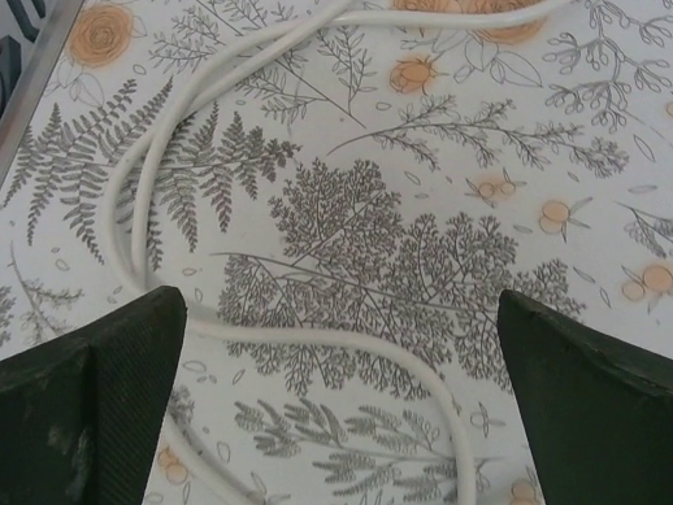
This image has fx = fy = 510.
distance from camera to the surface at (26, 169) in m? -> 0.268 metres
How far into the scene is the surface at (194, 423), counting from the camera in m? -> 0.226 metres
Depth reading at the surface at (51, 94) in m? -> 0.276 metres
